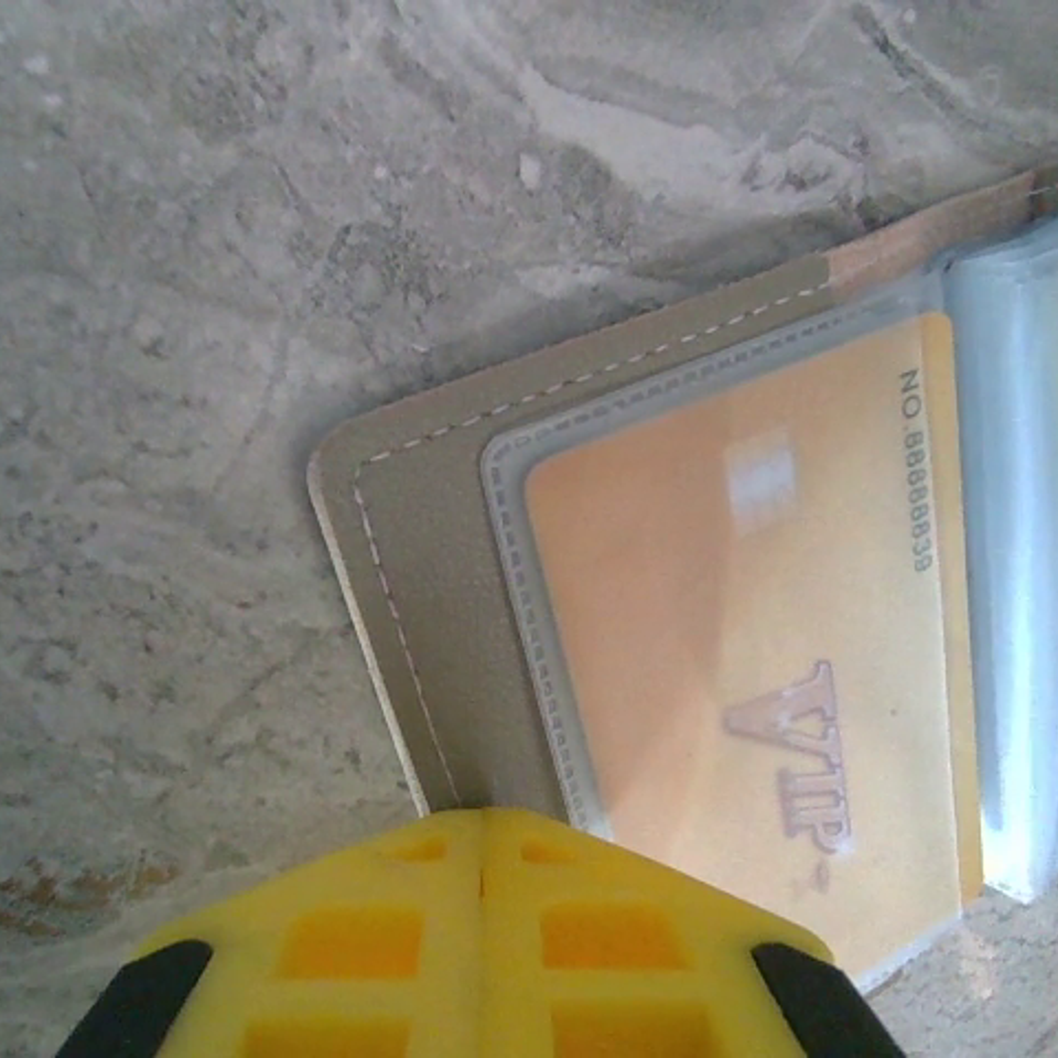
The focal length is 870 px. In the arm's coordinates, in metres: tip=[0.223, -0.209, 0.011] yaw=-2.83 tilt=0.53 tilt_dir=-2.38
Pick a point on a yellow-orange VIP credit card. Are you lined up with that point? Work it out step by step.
Yellow-orange VIP credit card: at (732, 549)
Spot straight below the gripper: (467, 842)
Error right in the image ≈ 0.027 m
Error up in the image ≈ 0.032 m
Image right, in the arm's axes = (cos(yaw), sin(yaw)) = (cos(-2.83), sin(-2.83)) = (-0.952, -0.307)
Image up, in the arm's axes = (-sin(yaw), cos(yaw)) = (0.307, -0.952)
Move = error right · image right + error up · image up = 0.027 · (-0.952, -0.307) + 0.032 · (0.307, -0.952) = (-0.016, -0.039) m
Target = tip + move = (0.223, -0.209) + (-0.016, -0.039) = (0.207, -0.248) m
Distance to move = √((-0.016)² + (-0.039)²) = 0.042 m
Lined up (within 0.02 m)? 0.042 ≥ 0.02, so no
